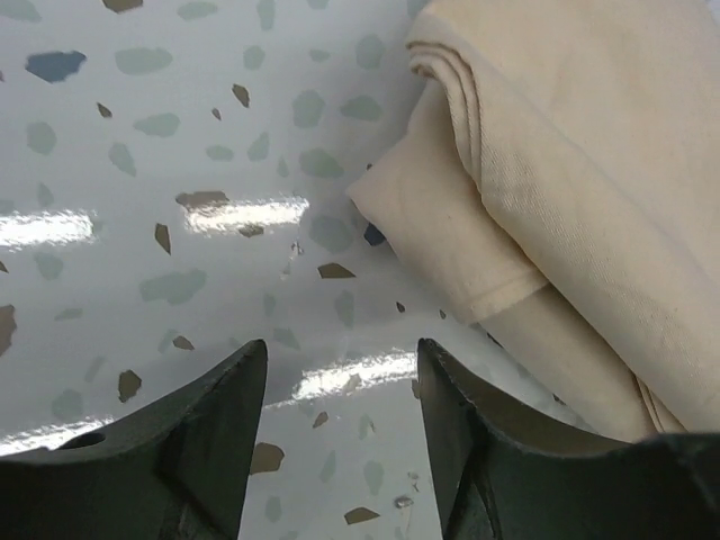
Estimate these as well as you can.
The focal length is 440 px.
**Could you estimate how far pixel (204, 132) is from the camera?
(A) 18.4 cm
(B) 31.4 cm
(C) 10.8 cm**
A

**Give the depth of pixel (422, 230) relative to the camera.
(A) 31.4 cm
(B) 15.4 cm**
B

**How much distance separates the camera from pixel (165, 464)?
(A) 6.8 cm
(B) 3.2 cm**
A

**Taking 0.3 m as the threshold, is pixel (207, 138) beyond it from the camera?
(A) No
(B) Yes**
A

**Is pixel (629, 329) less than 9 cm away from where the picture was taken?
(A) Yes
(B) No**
B

